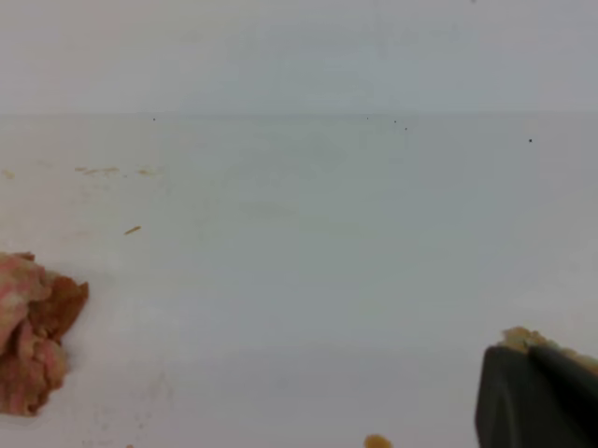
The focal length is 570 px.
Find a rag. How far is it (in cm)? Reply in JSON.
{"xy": [33, 341], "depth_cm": 31.0}
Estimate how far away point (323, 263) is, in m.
0.407
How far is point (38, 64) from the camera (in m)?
0.561
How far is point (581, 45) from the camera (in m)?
0.580
